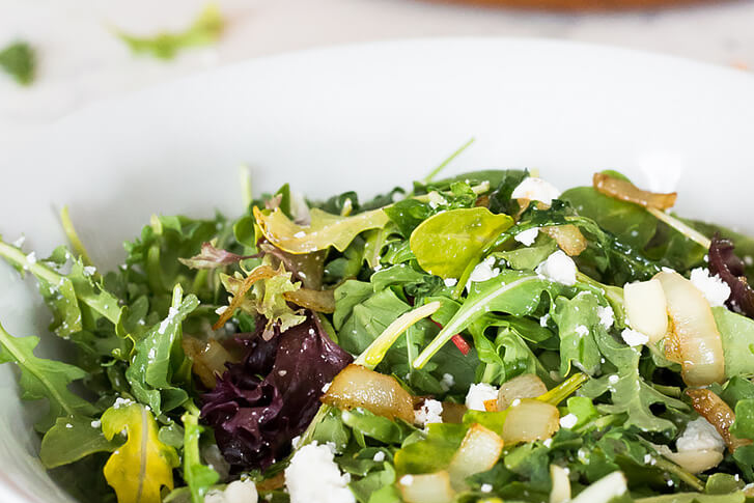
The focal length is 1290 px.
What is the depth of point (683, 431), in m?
0.325
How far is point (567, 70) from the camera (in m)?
0.446
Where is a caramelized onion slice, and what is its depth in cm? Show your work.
Position in the image: (692, 332)
Endpoints: (672, 272), (708, 384)
Apparent span = √((708 - 672)² + (384 - 272)²) = 118 px
Real span ≈ 3.0 cm
Depth = focal length × real span / apparent span = 1290 × 3.0 / 118 = 32.8 cm
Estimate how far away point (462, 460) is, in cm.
30.3
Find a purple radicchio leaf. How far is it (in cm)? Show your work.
Position in the image: (271, 396)
Endpoints: (222, 454), (324, 330)
Apparent span = √((324 - 222)² + (454 - 330)²) = 161 px
Real span ≈ 4.3 cm
Depth = focal length × real span / apparent span = 1290 × 4.3 / 161 = 34.5 cm
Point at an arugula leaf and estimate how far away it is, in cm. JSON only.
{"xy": [198, 488], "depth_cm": 30.1}
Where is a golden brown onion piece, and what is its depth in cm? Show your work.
Position in the image: (369, 393)
Endpoints: (331, 383), (414, 406)
Apparent span = √((414 - 331)² + (406 - 383)²) = 86 px
Real span ≈ 2.2 cm
Depth = focal length × real span / apparent span = 1290 × 2.2 / 86 = 33.0 cm
